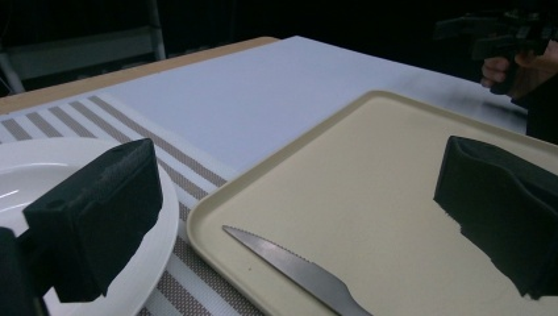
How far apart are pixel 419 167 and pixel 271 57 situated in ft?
1.278

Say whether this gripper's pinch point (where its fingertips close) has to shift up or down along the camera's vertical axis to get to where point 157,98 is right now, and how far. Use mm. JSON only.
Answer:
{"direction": "up", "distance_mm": 79}

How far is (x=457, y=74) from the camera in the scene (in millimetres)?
599

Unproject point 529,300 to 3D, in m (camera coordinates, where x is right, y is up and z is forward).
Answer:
(0.175, -0.099, 0.198)

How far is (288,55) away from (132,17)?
1437 mm

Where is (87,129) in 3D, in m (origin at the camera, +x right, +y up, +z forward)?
(-0.217, 0.032, 0.321)

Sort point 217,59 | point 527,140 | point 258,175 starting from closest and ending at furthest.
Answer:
1. point 258,175
2. point 527,140
3. point 217,59

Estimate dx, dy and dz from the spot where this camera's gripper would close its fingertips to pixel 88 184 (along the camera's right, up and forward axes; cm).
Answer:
(-4.4, -1.0, -4.8)

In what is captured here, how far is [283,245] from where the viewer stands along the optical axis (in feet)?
0.713

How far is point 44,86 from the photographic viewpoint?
142.3 centimetres

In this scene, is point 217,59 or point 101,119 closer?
point 101,119

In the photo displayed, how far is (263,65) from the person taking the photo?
0.549 m

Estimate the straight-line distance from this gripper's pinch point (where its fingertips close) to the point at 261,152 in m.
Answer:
0.212

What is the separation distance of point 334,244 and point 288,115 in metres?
0.212

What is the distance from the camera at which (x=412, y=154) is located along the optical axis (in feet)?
1.098

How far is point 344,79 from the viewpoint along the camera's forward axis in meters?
0.523

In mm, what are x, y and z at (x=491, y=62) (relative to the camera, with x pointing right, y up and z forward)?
(300, 135, 400)

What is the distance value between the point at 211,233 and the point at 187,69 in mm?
365

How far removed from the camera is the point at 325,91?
1.539 ft

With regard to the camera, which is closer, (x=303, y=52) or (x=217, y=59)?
(x=217, y=59)

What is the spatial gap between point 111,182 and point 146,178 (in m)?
0.011

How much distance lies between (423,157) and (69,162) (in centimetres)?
35.6

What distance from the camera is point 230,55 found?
1.886 ft

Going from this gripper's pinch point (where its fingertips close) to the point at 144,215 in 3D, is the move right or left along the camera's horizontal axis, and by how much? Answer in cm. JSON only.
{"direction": "left", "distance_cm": 4.0}

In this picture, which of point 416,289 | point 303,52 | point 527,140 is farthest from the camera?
point 303,52

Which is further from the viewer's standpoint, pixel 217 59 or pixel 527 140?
pixel 217 59

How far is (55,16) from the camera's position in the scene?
1365mm
